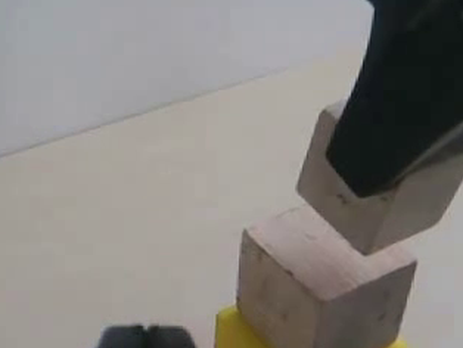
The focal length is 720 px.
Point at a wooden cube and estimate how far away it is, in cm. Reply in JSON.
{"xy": [322, 301], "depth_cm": 27.2}
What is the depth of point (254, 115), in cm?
74.7
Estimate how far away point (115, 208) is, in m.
0.630
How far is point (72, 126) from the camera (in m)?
0.723
